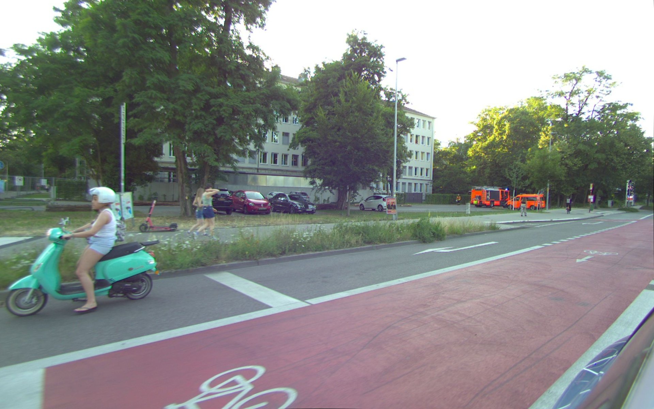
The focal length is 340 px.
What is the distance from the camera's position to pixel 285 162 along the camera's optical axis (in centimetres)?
5373

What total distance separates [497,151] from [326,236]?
209 ft

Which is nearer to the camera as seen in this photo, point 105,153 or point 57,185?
point 105,153

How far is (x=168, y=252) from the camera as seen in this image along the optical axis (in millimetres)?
7257

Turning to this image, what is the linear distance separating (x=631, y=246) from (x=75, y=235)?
14.7 m

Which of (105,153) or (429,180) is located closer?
(105,153)

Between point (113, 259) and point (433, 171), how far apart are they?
73.3 meters

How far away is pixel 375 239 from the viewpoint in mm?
10997

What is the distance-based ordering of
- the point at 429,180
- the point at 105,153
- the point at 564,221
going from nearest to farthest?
1. the point at 105,153
2. the point at 564,221
3. the point at 429,180

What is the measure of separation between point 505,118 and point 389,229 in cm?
6238

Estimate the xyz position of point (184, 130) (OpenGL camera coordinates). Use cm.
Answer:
(-649, 318, -1587)

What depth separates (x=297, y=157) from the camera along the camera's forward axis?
5413cm

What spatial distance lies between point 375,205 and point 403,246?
1959cm

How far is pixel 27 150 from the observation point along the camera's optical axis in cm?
5086

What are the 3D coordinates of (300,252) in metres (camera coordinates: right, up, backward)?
(-0.59, -1.31, -8.99)

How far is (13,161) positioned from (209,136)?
229 feet

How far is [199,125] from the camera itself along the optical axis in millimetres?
14270

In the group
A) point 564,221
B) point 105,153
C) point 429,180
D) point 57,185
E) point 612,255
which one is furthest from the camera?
point 429,180

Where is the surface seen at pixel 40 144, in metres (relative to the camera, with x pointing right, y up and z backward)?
(-14.33, 2.75, -17.14)

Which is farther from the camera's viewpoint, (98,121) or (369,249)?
(98,121)

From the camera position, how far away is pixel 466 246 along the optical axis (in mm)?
10702

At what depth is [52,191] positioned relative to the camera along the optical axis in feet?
82.5

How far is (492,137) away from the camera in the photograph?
6543cm
